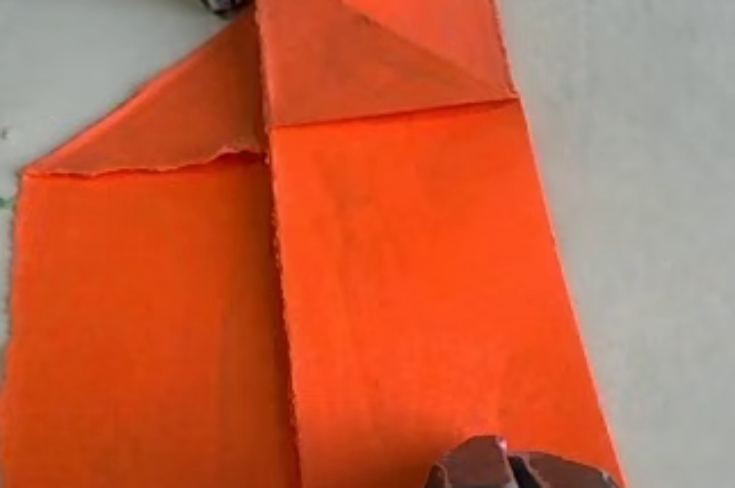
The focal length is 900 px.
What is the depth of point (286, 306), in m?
0.117
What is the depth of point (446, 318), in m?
0.116
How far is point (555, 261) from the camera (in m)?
0.124
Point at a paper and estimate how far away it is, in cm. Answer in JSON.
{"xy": [252, 354], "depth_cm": 11.5}
